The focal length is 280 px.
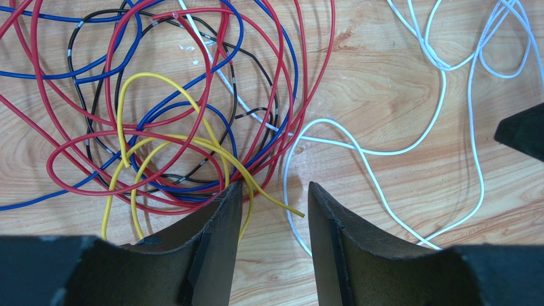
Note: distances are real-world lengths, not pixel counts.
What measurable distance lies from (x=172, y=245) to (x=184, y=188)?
0.261ft

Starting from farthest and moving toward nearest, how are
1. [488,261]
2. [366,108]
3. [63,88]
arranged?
[366,108], [63,88], [488,261]

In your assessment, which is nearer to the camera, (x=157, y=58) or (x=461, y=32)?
(x=157, y=58)

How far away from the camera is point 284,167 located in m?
0.16

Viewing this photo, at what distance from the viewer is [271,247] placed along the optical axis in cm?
16.1

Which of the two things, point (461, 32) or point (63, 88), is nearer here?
point (63, 88)

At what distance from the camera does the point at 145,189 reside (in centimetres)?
14.3

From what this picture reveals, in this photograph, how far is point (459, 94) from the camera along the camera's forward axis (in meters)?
0.19

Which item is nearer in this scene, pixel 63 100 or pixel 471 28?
pixel 63 100

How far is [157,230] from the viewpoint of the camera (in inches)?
5.71

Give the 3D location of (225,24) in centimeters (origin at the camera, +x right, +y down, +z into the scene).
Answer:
(-2.7, -6.9, 14.5)

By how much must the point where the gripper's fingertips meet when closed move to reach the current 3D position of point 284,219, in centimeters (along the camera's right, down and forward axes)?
(0.6, 1.8, 1.2)

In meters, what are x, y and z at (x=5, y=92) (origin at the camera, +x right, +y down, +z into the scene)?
(-0.125, -0.029, 0.126)

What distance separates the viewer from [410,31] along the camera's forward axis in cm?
17.4

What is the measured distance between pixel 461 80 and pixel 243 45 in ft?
0.49

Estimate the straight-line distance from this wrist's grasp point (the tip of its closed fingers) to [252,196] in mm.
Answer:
13

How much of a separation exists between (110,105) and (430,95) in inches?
7.43

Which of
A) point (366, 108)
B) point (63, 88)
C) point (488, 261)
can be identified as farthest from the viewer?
point (366, 108)

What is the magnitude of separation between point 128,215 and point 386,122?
0.16 metres

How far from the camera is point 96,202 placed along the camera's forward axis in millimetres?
138

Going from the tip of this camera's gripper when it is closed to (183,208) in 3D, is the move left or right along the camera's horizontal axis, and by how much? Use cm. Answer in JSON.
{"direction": "left", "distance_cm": 4.8}

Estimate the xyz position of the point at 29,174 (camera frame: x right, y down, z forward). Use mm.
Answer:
(-117, 9, 130)

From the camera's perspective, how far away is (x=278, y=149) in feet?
0.51

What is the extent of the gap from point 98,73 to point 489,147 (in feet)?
0.82

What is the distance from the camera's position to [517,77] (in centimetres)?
19.7

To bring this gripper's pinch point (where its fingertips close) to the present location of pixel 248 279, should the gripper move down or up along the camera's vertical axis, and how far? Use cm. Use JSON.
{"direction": "down", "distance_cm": 5.3}

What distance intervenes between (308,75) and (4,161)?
0.517 feet
